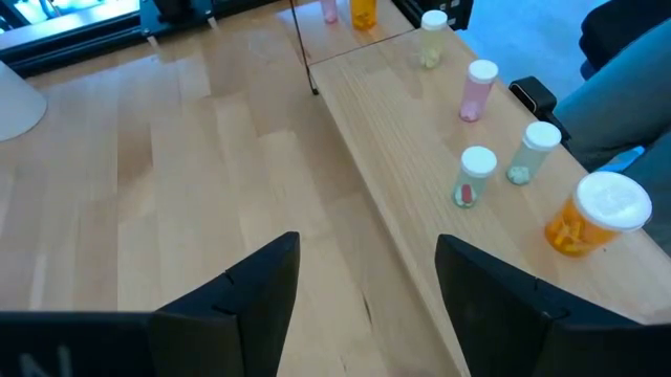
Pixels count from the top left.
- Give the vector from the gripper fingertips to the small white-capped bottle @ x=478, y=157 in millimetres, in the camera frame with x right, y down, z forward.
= [101, -46, 158]
